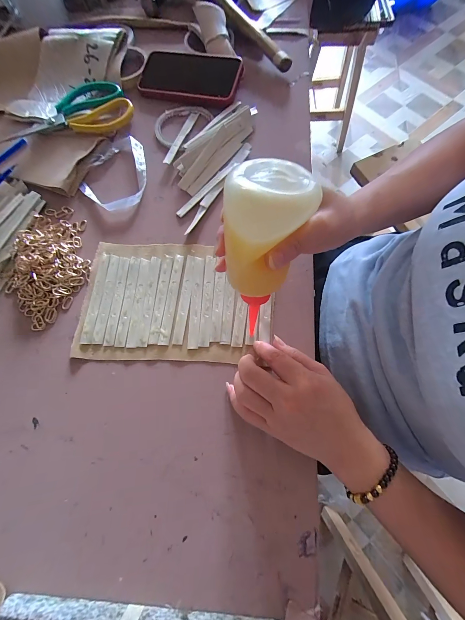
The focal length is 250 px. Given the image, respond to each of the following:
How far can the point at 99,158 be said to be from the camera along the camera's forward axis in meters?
0.377

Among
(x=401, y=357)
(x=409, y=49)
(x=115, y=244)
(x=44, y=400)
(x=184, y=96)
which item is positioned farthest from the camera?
(x=409, y=49)

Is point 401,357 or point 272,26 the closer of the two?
point 401,357

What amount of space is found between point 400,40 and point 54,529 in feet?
7.535

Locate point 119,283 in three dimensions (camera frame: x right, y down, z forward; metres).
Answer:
(-0.144, -0.033, 0.320)

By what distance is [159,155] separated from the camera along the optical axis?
383 mm

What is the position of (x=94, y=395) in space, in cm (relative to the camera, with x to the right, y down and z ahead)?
(-15.6, 9.7, 28.5)

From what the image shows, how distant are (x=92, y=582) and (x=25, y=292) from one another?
1.024ft

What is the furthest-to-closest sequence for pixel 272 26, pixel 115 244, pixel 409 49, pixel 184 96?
pixel 409 49 → pixel 272 26 → pixel 184 96 → pixel 115 244

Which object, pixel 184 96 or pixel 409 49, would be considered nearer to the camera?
pixel 184 96

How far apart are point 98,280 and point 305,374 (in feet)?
0.894

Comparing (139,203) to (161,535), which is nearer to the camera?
(161,535)

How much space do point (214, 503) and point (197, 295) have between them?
0.219 m

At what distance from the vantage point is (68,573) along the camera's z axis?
0.236 meters

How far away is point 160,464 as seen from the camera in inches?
10.17

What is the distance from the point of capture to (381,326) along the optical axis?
266 millimetres

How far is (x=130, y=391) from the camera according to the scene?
28.5cm

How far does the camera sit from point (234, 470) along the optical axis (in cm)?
25.5

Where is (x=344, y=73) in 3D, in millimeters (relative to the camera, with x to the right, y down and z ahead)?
(493, -1037, 1107)

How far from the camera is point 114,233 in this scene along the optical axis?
1.125ft

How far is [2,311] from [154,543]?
0.317m

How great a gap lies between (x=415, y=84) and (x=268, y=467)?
189.4 centimetres

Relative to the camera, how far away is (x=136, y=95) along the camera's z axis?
411 millimetres
